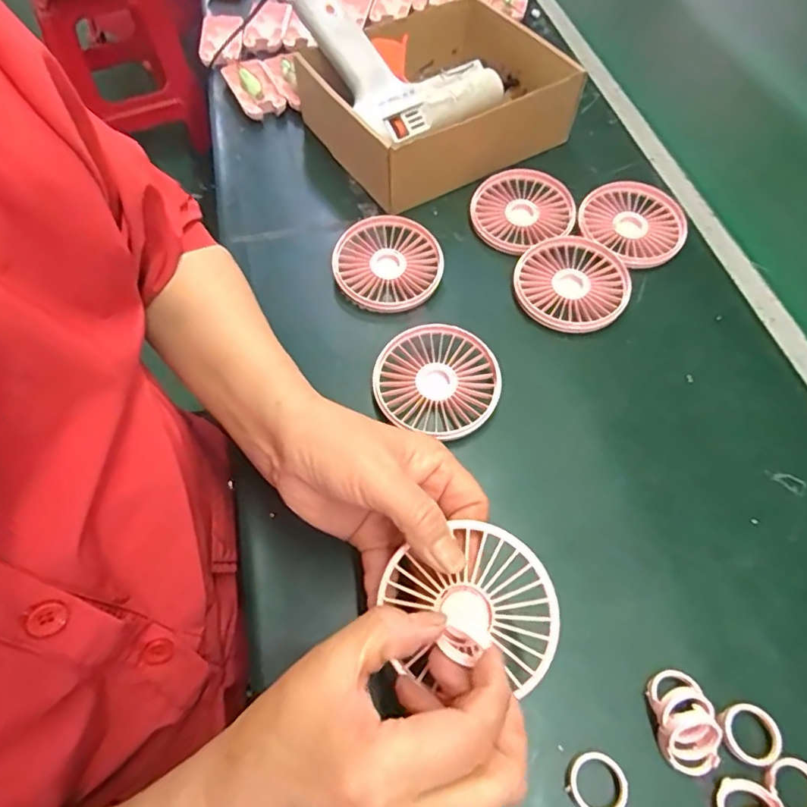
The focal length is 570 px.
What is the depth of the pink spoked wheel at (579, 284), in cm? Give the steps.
Edge pixels: (512, 284), (631, 284)
Physical size ≈ 9.4 cm
Size in the image = 631 - 512 = 119 px
Depth = focal length * physical size / size in the image = 570 * 9.4 / 119 = 45.0 cm
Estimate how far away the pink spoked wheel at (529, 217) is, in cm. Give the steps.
Edge pixels: (469, 211), (576, 211)
Physical size ≈ 9.2 cm
Size in the image = 576 - 469 = 107 px
Depth = focal length * physical size / size in the image = 570 * 9.2 / 107 = 49.0 cm
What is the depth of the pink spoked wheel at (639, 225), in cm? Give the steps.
Edge pixels: (578, 224), (688, 224)
Physical size ≈ 9.3 cm
Size in the image = 688 - 578 = 110 px
Depth = focal length * physical size / size in the image = 570 * 9.3 / 110 = 48.2 cm
